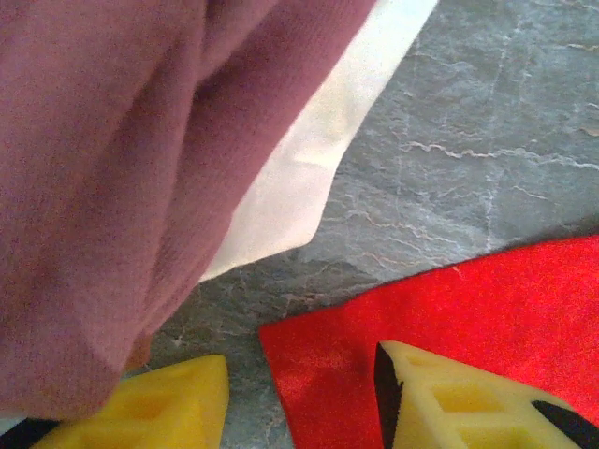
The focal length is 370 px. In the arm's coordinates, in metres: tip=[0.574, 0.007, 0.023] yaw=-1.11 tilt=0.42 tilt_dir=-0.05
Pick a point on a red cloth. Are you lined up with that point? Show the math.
Red cloth: pixel (515, 313)
Going straight down, the gripper lands at: (297, 357)
Offset right in the image ≈ 0.063 m
Offset up in the image ≈ 0.008 m
Image right, in the arm's axes = (cos(yaw), sin(yaw)) = (cos(-1.11), sin(-1.11)) = (0.445, -0.896)
Image up, in the arm's axes = (-sin(yaw), cos(yaw)) = (0.896, 0.445)
Move = offset right × image right + offset up × image up = 0.063 × (0.445, -0.896) + 0.008 × (0.896, 0.445) = (0.035, -0.053) m
Goal = tip + move = (0.574, 0.007) + (0.035, -0.053) = (0.609, -0.046) m
Distance to move = √(0.035² + (-0.053)²) = 0.064 m
Lined up (within 0.02 m)? 0.064 ≥ 0.02, so no
